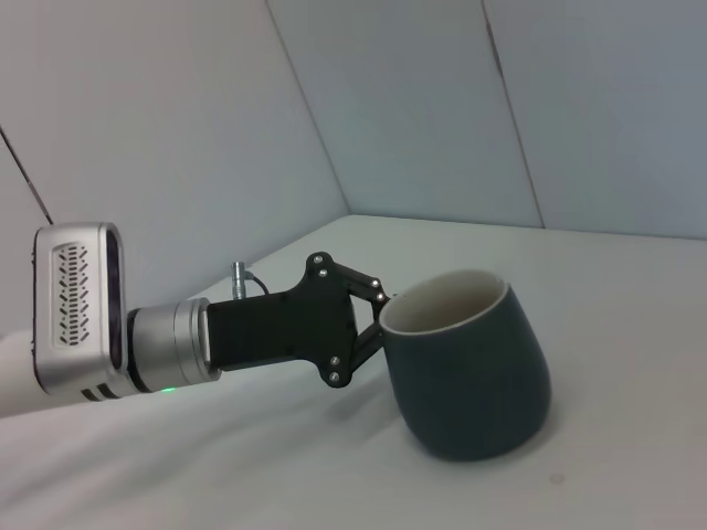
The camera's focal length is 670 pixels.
Q1. What's the front-to-back distance from the point at (232, 469) to the point at (548, 92), relative to the camera, in centimetres?
A1. 10.1 centimeters

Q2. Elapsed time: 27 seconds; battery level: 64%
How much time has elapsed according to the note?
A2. 27 seconds

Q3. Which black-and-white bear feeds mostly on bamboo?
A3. The giant panda

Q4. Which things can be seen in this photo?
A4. Robot arm, gripper, cup, white surface, pale wall panels

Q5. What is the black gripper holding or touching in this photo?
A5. A dark blue-green cup

Q6. If I'm looking through this camera, how far away is the point at (589, 159), in centimetres?
A6. 58.7 centimeters

Q7. Which of the point at (315, 83) or the point at (592, 306) is the shorter distance from the camera?
A7. the point at (592, 306)

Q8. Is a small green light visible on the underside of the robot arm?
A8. Yes, a small green light is visible there.

Q9. What's the distance from my viewpoint to the cup at pixel (475, 369), in centimetres?
A9. 37.4 centimeters

